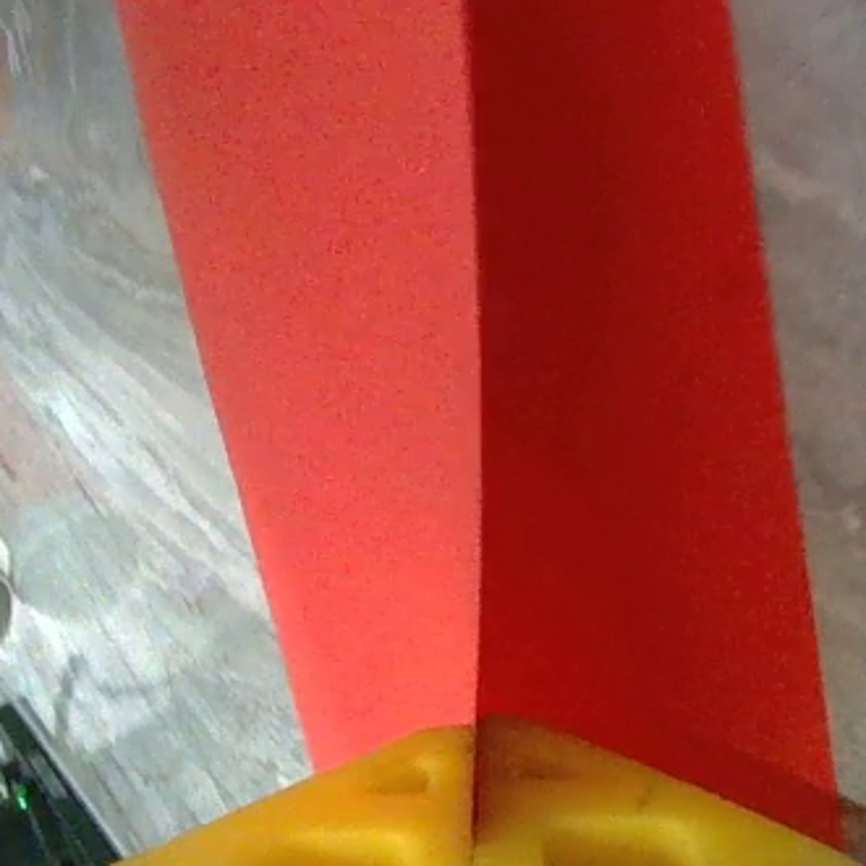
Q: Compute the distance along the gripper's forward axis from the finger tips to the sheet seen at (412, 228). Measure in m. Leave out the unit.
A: 0.027
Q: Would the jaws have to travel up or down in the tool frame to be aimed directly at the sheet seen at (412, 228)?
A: up
